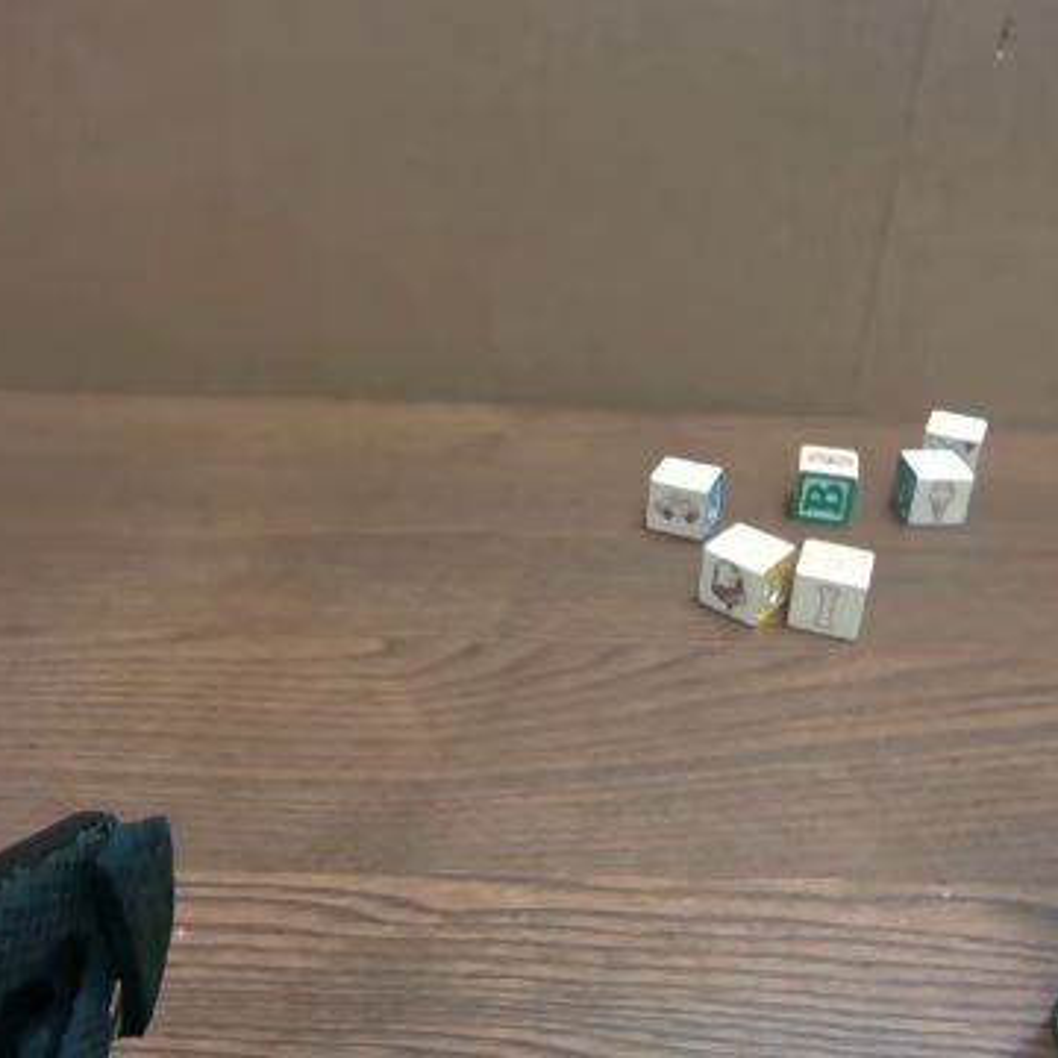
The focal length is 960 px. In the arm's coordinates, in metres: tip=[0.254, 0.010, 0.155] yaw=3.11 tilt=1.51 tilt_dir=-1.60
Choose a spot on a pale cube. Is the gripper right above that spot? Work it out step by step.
Pale cube: pixel (833, 568)
Going straight down, the gripper lands: below the image
Offset right in the image: about 0.105 m
Offset up in the image: about 0.277 m
Image right, in the arm's axes = (cos(yaw), sin(yaw)) = (cos(3.11), sin(3.11)) = (-1.000, 0.032)
Image up, in the arm's axes = (-sin(yaw), cos(yaw)) = (-0.032, -1.000)
Move = offset right * image right + offset up * image up = 0.105 * (-1.000, 0.032) + 0.277 * (-0.032, -1.000) = (-0.114, -0.274) m
Goal = tip + move = (0.254, 0.010) + (-0.114, -0.274) = (0.140, -0.264) m
Length of the move = sqrt((-0.114)^2 + (-0.274)^2) = 0.297 m
Lined up (within 0.02 m)? 0.297 >= 0.02, so no
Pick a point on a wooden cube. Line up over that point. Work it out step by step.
Wooden cube: pixel (747, 568)
Going straight down, the gripper lands: below the image
Offset right in the image: about 0.069 m
Offset up in the image: about 0.276 m
Image right, in the arm's axes = (cos(yaw), sin(yaw)) = (cos(3.11), sin(3.11)) = (-1.000, 0.032)
Image up, in the arm's axes = (-sin(yaw), cos(yaw)) = (-0.032, -1.000)
Move = offset right * image right + offset up * image up = 0.069 * (-1.000, 0.032) + 0.276 * (-0.032, -1.000) = (-0.078, -0.274) m
Goal = tip + move = (0.254, 0.010) + (-0.078, -0.274) = (0.176, -0.264) m
Length of the move = sqrt((-0.078)^2 + (-0.274)^2) = 0.285 m
Lined up before moving (within 0.02 m)? 0.285 >= 0.02, so no
